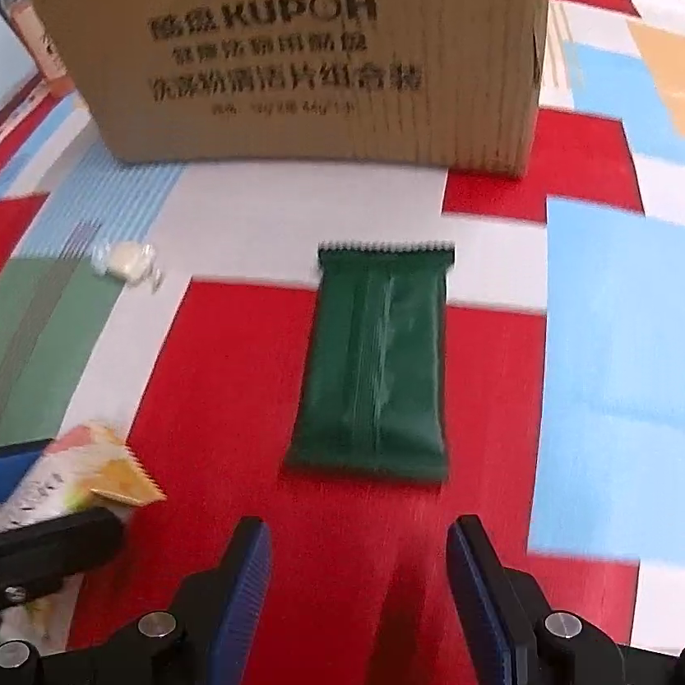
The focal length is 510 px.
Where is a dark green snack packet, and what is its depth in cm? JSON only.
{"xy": [372, 391], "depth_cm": 17.1}
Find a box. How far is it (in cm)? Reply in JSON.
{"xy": [353, 5], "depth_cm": 15.2}
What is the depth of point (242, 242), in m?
0.222
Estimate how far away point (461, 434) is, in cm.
17.0
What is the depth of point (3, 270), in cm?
24.8
